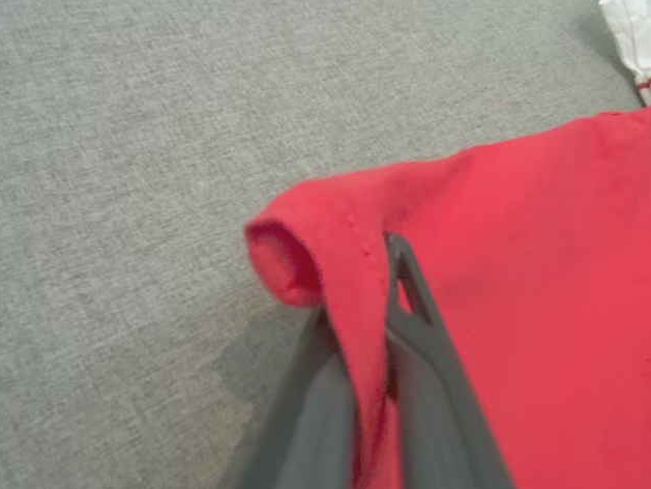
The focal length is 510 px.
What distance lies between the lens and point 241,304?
138mm

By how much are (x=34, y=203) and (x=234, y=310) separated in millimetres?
58

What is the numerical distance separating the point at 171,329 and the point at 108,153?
55 millimetres

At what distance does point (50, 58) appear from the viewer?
15.6cm

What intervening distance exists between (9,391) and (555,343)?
0.508 ft

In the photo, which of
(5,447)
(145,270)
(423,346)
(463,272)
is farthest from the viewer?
(463,272)

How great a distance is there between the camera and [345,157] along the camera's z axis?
0.563ft

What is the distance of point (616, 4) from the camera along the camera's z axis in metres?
0.252

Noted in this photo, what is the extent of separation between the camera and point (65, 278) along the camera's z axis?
0.128m

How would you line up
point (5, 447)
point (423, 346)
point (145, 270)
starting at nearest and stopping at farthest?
point (423, 346) → point (5, 447) → point (145, 270)

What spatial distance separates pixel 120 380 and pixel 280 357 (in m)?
0.039

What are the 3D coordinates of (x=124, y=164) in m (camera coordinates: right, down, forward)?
(-0.057, -0.023, 0.147)

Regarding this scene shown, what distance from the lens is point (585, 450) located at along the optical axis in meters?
0.151

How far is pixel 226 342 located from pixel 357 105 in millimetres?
100

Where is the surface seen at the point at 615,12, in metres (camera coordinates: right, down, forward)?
(0.156, -0.124, 0.253)

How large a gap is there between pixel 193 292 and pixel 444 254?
0.249 ft

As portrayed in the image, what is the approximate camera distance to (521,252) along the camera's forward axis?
17.5cm

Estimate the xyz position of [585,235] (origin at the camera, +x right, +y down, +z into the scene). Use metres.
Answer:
(0.101, -0.003, 0.190)

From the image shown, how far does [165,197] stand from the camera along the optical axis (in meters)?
0.146

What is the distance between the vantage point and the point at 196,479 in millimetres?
118

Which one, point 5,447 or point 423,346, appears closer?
point 423,346

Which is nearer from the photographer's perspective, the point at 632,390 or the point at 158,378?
the point at 158,378

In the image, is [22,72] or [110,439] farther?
[22,72]
